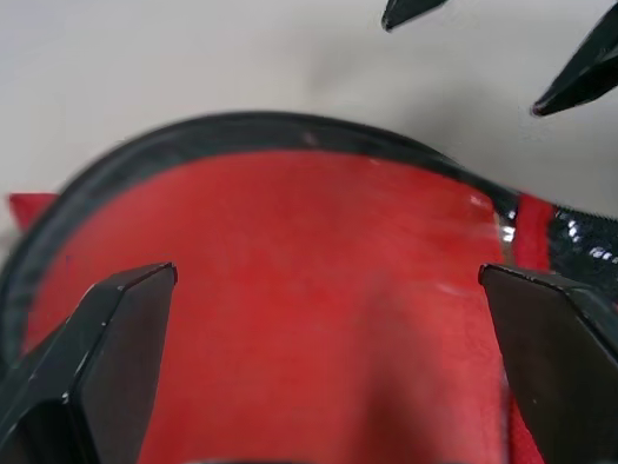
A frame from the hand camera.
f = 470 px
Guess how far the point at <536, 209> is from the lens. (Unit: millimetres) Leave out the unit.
206
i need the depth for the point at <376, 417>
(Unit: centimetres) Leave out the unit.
13.4
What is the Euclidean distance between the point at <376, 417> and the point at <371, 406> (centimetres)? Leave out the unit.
0.3
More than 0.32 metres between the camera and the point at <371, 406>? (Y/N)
N
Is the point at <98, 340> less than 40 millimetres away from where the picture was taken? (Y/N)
N
